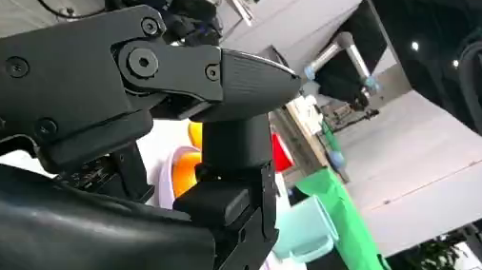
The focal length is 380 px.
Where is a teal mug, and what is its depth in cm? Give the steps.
Location: (307, 229)
Edge pixels: (289, 209), (314, 258)
Size in pixels = √((314 - 289)² + (258 - 209)²) = 55 px
Real size ≈ 8.6 cm
Depth = focal length · real size / size in pixels = 380 · 8.6 / 55 = 59.4 cm
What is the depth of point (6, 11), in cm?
145.4
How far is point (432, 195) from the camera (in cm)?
256.2
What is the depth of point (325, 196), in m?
1.205
